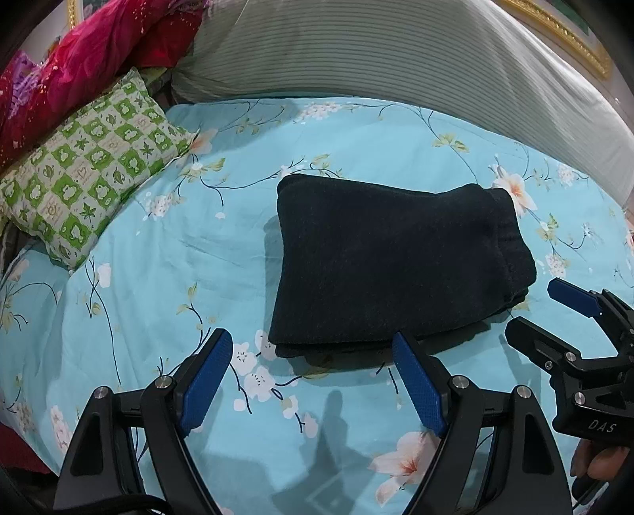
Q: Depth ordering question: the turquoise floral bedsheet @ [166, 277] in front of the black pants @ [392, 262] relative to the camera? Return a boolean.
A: False
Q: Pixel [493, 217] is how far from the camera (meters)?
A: ~0.178 meters
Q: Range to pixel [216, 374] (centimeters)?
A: ~9.3 centimeters
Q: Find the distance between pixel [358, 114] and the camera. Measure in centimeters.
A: ~36.6 centimeters
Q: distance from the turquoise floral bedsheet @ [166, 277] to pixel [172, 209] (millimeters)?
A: ~107 millimeters
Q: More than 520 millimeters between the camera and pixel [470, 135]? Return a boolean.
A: False
